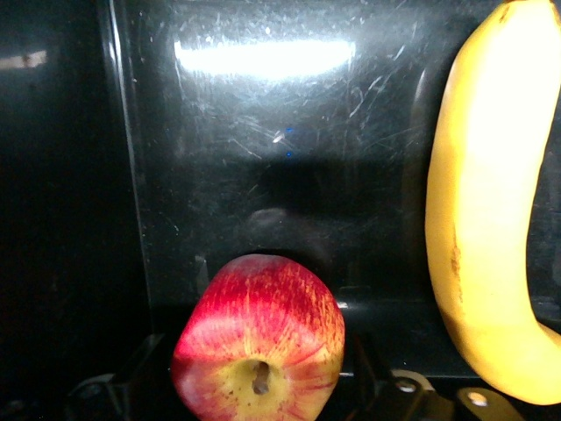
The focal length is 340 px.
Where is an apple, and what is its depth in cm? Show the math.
Location: (258, 354)
Edges: (180, 337), (344, 337)
Apparent size = 344 - 180 = 164 px
Actual size ≈ 6.0 cm
Depth = focal length * actual size / apparent size = 340 * 6.0 / 164 = 12.4 cm
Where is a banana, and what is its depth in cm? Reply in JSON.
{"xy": [501, 92], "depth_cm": 11.7}
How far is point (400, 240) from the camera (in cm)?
17.0
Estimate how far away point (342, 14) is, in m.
0.143
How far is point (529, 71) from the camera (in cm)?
11.5
